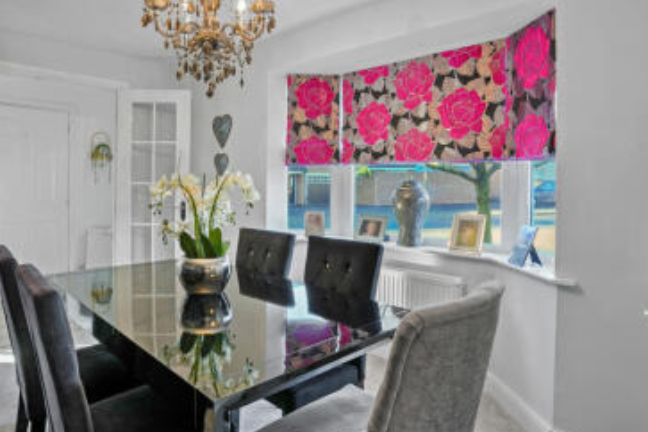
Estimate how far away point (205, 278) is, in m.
1.675
